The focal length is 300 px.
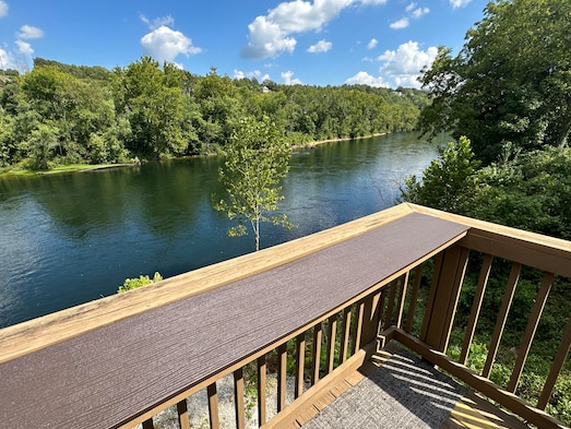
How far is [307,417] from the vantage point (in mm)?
1399

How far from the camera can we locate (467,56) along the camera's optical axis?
10.1 metres

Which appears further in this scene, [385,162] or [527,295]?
[385,162]

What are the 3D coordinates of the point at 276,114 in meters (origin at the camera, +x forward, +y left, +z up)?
(31.03, 0.98, 10.50)

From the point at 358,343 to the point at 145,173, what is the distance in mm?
20559

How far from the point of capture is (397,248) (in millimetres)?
1233

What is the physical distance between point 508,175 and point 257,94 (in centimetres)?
3170

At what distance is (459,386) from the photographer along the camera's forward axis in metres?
1.60

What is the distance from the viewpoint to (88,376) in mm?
570

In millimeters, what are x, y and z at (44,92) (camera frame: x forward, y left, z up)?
(23775, 20096, 10181)

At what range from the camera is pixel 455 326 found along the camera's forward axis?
4290 millimetres

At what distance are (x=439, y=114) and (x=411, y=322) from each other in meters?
10.9

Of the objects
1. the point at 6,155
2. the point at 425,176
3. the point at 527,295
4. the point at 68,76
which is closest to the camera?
the point at 527,295

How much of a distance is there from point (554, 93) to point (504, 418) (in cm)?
963

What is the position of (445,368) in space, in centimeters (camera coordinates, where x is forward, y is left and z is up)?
(165, -85, -82)

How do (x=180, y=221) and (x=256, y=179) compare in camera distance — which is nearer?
(x=256, y=179)

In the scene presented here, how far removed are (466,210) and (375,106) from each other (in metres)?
39.9

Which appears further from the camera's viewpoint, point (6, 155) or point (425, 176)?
point (6, 155)

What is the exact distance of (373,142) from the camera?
34250 millimetres

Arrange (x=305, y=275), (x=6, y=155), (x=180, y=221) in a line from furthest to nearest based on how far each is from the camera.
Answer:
(x=6, y=155) > (x=180, y=221) > (x=305, y=275)

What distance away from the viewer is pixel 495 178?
21.2 ft

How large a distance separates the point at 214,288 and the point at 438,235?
1.03m

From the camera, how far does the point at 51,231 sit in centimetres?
1049
